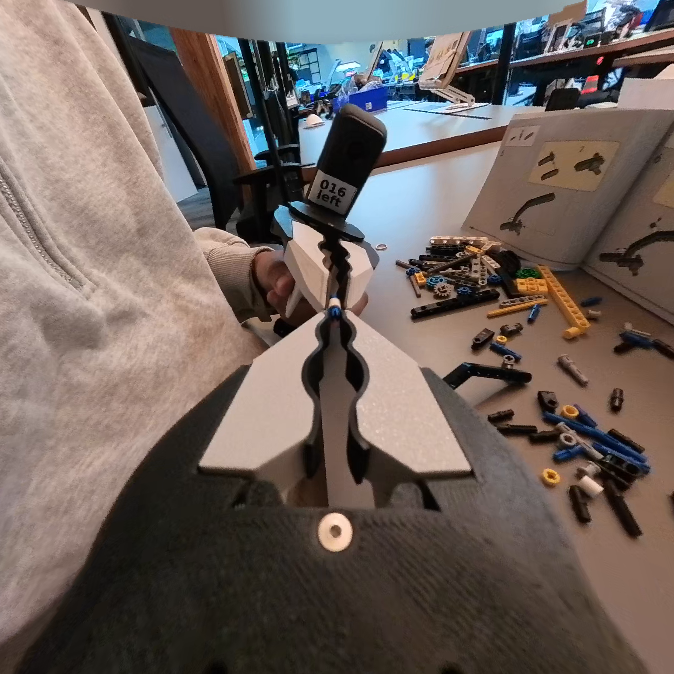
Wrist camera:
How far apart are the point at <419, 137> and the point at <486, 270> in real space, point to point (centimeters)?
75 cm

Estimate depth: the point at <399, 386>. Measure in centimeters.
9 cm

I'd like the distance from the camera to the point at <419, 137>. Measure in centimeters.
84 cm

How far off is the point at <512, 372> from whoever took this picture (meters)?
0.19 m

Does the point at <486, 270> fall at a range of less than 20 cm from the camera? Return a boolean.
false

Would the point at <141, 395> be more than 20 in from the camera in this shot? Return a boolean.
false

